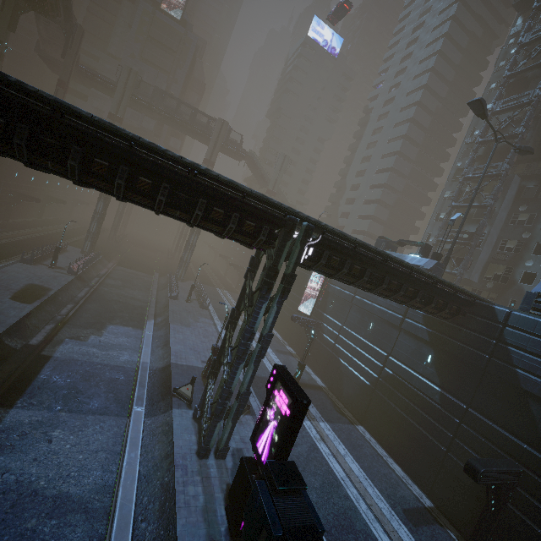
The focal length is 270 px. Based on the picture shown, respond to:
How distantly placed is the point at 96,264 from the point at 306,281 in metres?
29.6

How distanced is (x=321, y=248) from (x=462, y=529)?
653 inches

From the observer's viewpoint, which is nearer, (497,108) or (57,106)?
(57,106)

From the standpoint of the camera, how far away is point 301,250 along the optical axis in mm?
12328

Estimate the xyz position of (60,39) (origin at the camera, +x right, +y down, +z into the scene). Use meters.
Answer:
(-31.09, -34.21, 40.03)

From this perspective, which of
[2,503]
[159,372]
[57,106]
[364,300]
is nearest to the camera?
[57,106]

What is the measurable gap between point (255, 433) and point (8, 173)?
5103 centimetres

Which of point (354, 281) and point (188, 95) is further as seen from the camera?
point (188, 95)

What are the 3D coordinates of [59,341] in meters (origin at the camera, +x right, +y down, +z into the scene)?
(-15.08, 5.05, 19.34)

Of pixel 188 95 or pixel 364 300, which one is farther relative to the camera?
pixel 188 95

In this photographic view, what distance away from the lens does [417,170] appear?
1966 inches

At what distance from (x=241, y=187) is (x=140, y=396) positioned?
1381cm

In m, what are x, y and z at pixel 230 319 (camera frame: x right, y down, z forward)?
(-2.17, 2.62, 14.59)

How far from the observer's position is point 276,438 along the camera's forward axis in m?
9.59

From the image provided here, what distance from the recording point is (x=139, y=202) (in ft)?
32.4

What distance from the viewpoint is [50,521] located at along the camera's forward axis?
368 inches

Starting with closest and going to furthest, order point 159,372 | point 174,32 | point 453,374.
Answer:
point 453,374, point 159,372, point 174,32

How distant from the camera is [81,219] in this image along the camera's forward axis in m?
71.7

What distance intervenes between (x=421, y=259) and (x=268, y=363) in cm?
1643

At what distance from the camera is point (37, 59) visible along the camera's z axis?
5725 cm

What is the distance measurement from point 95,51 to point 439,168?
7339 cm

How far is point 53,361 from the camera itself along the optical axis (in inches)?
673

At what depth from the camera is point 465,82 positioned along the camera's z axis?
163 feet
